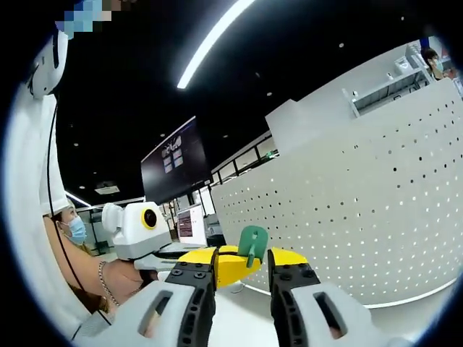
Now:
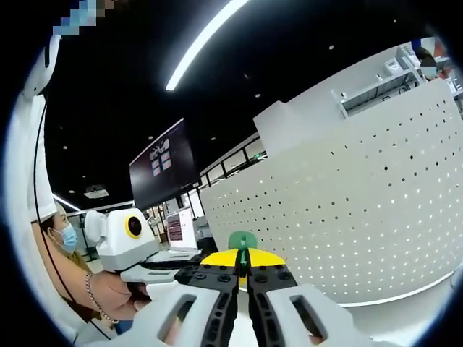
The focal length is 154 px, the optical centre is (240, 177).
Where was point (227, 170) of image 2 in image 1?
[239, 168]
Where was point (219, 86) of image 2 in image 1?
[231, 84]
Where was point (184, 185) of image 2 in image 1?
[195, 182]
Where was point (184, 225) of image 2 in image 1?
[194, 222]
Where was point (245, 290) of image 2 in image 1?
[252, 287]
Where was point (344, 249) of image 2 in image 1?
[351, 250]
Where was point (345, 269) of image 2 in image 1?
[351, 270]
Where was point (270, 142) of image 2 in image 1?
[282, 141]
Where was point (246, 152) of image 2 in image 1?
[258, 151]
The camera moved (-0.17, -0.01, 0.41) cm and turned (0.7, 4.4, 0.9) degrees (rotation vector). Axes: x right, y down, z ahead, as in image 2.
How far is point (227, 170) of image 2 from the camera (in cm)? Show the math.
Match in image 1: (239, 168)
Lens distortion: small
Without the rotation = (239, 168) rotated by (-0.7, -4.4, -0.9) degrees = (227, 170)
Parallax in x = 227 - 227 = 0 px, too small to triangulate
Estimated depth: about 477.2 cm
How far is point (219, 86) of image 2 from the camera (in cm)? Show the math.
Match in image 1: (231, 84)
Lens distortion: too large to triangulate
Estimated depth: about 228.7 cm
